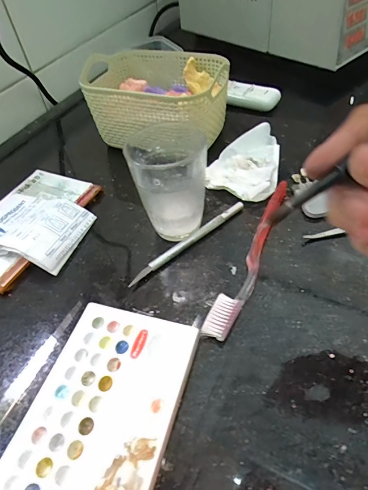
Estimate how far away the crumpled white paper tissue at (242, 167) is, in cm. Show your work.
Opposite edges: (261, 122), (261, 201)
True size across the line of sight ≈ 8.9 cm
Size in pixels = 201 - 122 = 79 px
Focal length ≈ 340 px
Distance from the camera = focal length * true size / size in pixels = 340 * 8.9 / 79 = 38.3 cm
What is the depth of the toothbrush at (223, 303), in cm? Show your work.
Opposite edges: (287, 187), (206, 337)
True size across the line of sight ≈ 15.2 cm
Size in pixels = sqrt((287 - 206)^2 + (337 - 187)^2) = 170 px
Distance from the camera = focal length * true size / size in pixels = 340 * 15.2 / 170 = 30.4 cm
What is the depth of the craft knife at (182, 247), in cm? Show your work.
Opposite edges: (130, 283), (243, 204)
True size across the line of sight ≈ 13.0 cm
Size in pixels = sqrt((243 - 130)^2 + (283 - 204)^2) = 138 px
Distance from the camera = focal length * true size / size in pixels = 340 * 13.0 / 138 = 32.0 cm
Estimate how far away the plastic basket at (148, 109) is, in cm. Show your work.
Opposite edges: (80, 89), (227, 89)
True size across the line of sight ≈ 18.7 cm
Size in pixels = 227 - 80 = 147 px
Distance from the camera = focal length * true size / size in pixels = 340 * 18.7 / 147 = 43.3 cm
